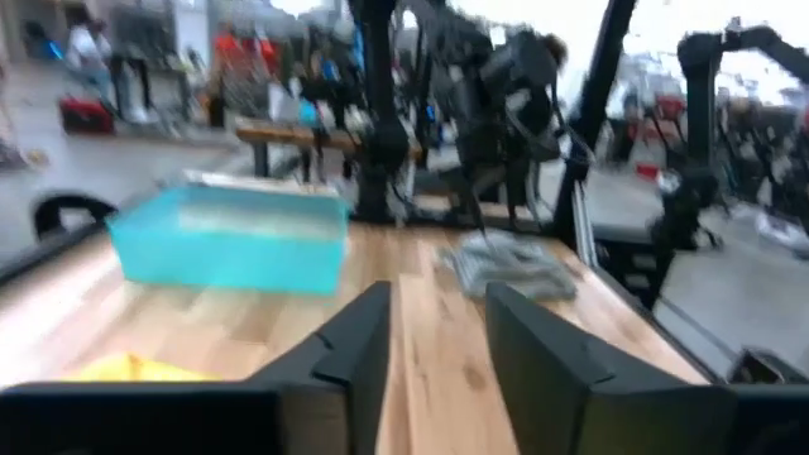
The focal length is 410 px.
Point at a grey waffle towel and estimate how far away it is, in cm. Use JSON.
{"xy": [501, 258], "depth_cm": 57.6}
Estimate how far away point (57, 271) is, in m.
0.458
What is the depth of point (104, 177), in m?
3.398
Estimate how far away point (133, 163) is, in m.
3.861
